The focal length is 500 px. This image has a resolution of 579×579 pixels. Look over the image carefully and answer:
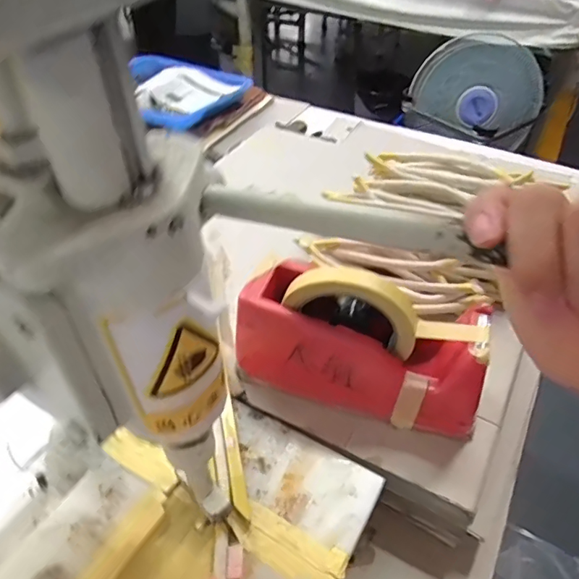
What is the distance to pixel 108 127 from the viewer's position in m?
0.152

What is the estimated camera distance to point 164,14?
6.047 ft

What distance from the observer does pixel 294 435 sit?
404 millimetres

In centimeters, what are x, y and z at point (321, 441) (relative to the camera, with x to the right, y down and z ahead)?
(2.6, 12.3, 40.1)

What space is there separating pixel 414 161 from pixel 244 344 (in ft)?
1.056

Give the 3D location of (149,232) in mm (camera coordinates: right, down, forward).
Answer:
(-46, -19, 164)

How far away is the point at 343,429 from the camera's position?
405 millimetres

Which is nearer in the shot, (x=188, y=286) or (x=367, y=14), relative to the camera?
(x=188, y=286)

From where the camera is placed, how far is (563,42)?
1.590 meters

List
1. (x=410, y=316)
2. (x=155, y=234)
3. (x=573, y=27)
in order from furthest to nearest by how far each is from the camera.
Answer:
1. (x=573, y=27)
2. (x=410, y=316)
3. (x=155, y=234)

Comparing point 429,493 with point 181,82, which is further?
point 181,82

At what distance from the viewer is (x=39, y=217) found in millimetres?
165

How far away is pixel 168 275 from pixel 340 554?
258mm

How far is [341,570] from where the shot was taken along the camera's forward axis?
0.335 metres

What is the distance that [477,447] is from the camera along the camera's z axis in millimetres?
395

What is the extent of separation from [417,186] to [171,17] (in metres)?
1.680

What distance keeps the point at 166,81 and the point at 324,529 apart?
0.830 meters

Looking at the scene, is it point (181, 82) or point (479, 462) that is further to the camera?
point (181, 82)

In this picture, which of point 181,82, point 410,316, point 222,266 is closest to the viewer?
point 410,316

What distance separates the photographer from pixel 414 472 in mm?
380

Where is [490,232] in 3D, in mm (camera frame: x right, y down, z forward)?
(77, -22, 191)

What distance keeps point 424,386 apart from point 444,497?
8.2 centimetres

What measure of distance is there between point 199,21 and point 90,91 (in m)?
1.984
